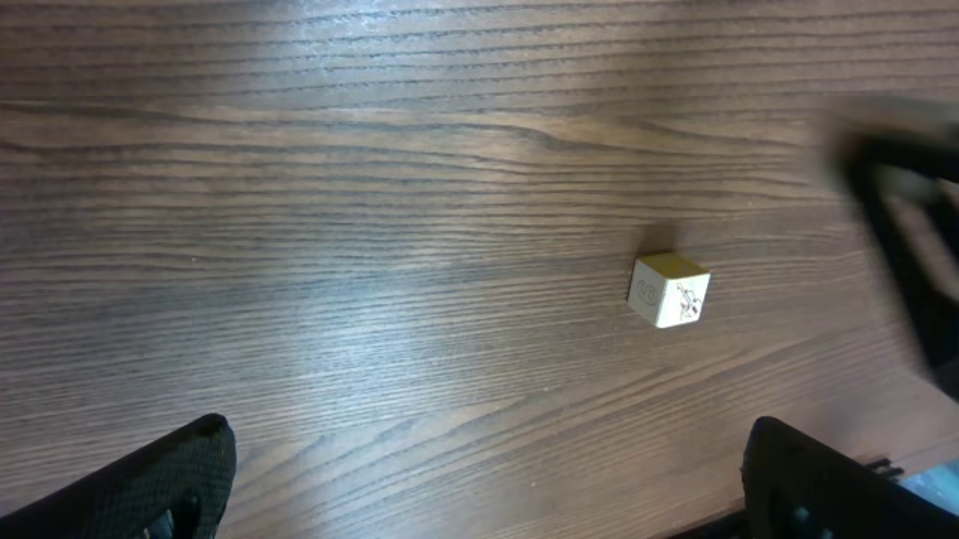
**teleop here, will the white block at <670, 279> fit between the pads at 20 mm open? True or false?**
false

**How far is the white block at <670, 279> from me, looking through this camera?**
~255 mm

